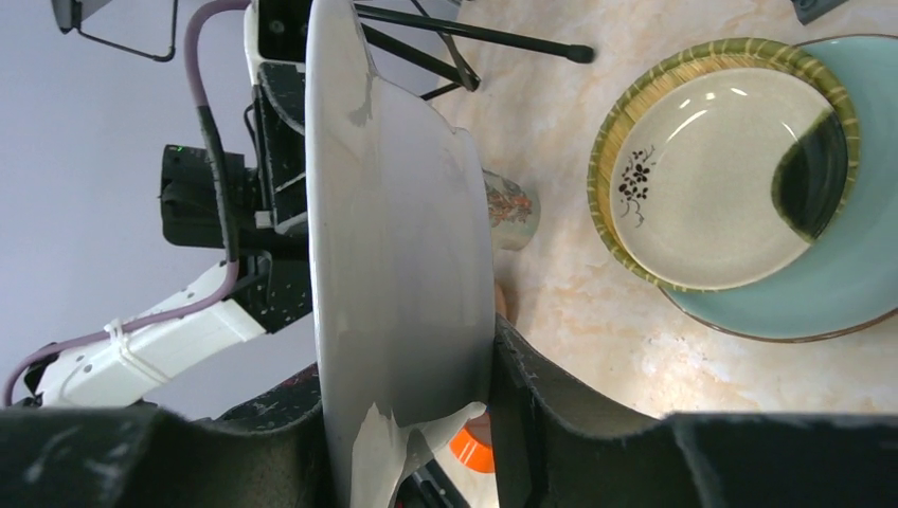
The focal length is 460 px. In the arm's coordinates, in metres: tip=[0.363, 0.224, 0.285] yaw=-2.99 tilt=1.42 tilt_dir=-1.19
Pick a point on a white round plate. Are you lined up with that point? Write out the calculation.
White round plate: pixel (715, 138)
Going straight down, the gripper lands at: (788, 390)
Offset right in the image ≈ 0.015 m, ignoring height (the point only appears left of the landing spot because of the viewpoint)
Offset up in the image ≈ 0.170 m
Image right, in the arm's axes = (cos(yaw), sin(yaw)) = (cos(-2.99), sin(-2.99)) = (-0.989, -0.151)
Image up, in the arm's axes = (-sin(yaw), cos(yaw)) = (0.151, -0.989)
Move = offset right × image right + offset up × image up = 0.015 × (-0.989, -0.151) + 0.170 × (0.151, -0.989) = (0.011, -0.170) m
Goal = tip + move = (0.363, 0.224) + (0.011, -0.170) = (0.374, 0.054) m
Length of the move = √(0.011² + (-0.170)²) = 0.170 m
Lined up (within 0.02 m)? 0.170 ≥ 0.02, so no
